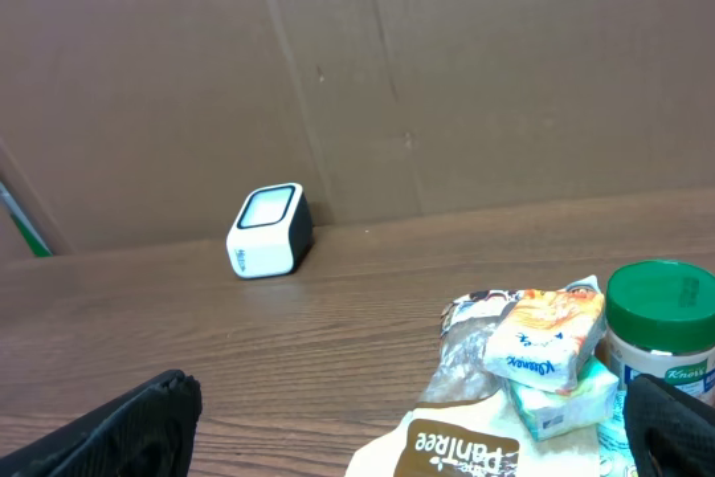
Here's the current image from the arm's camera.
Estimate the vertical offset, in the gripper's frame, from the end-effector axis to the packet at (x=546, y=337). down 75 mm
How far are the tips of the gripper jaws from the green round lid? 218 mm
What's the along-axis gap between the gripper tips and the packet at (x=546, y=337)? 118 mm
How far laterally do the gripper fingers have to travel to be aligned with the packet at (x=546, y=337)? right 68 mm
